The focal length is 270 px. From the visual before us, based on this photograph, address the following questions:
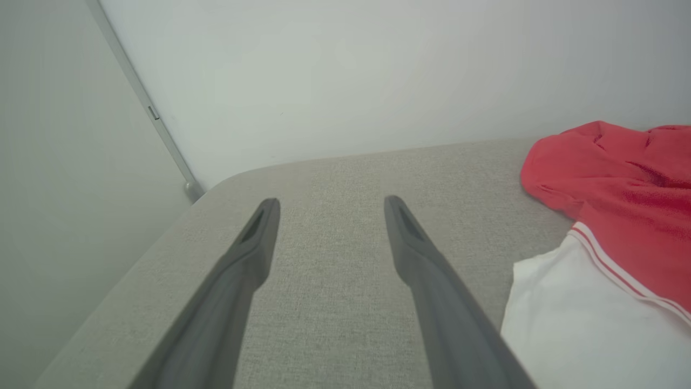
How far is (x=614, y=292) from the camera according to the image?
0.582 ft

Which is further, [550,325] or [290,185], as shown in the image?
[290,185]

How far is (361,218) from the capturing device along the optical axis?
30.0 cm

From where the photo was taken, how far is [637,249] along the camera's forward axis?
167 mm

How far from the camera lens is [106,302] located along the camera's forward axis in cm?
28.4

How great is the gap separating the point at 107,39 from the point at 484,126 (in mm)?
865

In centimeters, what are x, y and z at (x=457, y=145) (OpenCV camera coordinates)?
(18.7, -6.7, 43.6)

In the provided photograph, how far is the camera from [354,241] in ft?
0.89

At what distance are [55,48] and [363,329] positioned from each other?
2.372 feet

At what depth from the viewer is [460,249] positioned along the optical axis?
23.6 centimetres

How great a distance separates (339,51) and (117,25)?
0.52 m

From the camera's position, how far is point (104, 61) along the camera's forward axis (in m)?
0.56

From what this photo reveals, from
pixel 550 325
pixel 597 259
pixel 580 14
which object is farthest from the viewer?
pixel 580 14

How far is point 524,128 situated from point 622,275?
0.48 m

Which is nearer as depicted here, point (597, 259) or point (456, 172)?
point (597, 259)

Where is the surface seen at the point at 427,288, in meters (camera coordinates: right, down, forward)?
(0.021, 0.026, 0.068)

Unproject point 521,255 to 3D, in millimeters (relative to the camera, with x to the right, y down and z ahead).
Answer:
(148, 58, 218)

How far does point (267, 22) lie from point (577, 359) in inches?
26.11

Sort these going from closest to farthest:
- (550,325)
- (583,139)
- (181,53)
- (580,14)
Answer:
(550,325), (583,139), (580,14), (181,53)

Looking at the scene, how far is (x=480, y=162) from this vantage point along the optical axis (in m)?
0.36

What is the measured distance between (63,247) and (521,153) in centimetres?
78.2

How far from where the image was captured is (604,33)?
0.46 m

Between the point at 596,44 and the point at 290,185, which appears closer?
the point at 290,185
